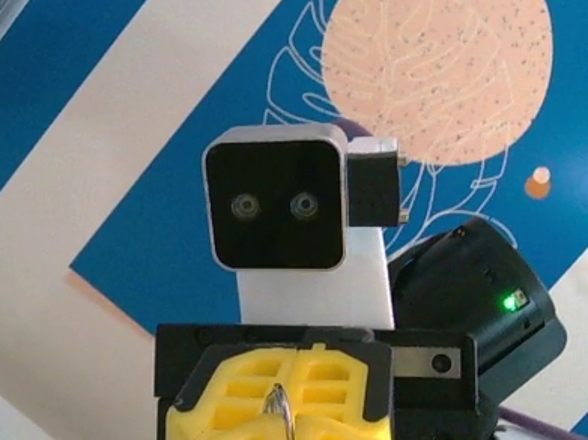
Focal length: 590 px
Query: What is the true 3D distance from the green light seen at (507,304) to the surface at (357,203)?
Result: approx 103 millimeters
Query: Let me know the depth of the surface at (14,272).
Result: It's about 656 millimeters away.
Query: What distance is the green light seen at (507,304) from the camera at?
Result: 245 millimeters or so.
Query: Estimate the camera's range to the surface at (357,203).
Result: The surface at (357,203) sits about 180 millimeters away.
